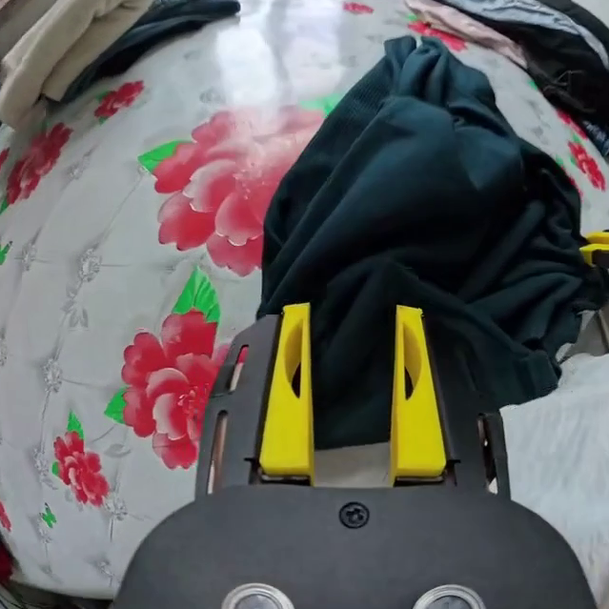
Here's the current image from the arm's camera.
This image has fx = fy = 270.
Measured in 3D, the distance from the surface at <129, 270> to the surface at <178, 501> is 8.4 inches.
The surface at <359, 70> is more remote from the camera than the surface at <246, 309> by 2.6 inches.
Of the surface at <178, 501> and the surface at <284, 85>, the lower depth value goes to the surface at <178, 501>.
